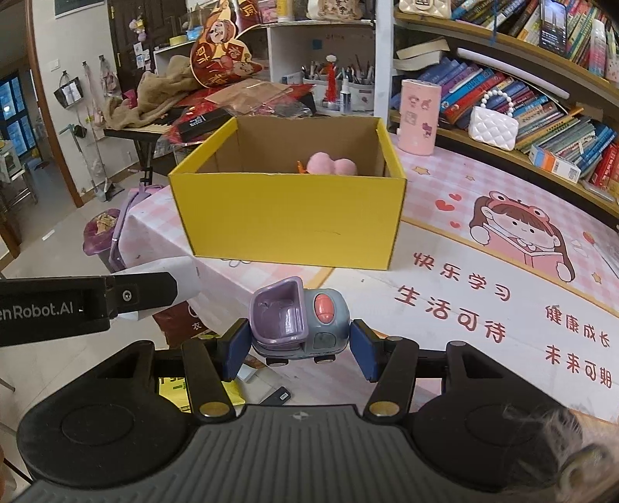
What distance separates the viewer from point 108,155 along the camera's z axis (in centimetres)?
207.9

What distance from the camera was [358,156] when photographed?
1.444 feet

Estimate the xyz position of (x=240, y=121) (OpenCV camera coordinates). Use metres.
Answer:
(-0.096, -0.225, 0.434)

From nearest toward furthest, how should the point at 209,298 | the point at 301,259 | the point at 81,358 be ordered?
the point at 301,259 → the point at 209,298 → the point at 81,358

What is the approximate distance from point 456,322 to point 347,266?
0.140 m

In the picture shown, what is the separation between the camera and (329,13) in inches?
21.00

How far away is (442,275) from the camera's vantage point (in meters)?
0.320

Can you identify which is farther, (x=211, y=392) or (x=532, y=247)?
(x=532, y=247)

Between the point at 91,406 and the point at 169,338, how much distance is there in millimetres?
1096

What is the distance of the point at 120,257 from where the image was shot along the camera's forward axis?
3.999 ft

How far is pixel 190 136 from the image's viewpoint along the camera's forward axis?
2.192ft

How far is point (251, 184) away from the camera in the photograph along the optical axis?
0.883 feet

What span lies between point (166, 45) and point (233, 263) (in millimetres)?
1456

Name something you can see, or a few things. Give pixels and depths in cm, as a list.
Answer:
- grey-and-purple toy car (299, 322): 13.0 cm
- pink plush (329, 164): 41.8 cm
- yellow box (288, 223): 29.7 cm

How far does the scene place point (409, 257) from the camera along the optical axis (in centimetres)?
34.3

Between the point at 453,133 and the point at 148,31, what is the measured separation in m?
2.028

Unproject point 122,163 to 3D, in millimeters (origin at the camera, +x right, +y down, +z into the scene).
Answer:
(-1661, -883, 2245)

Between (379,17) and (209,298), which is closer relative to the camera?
(209,298)
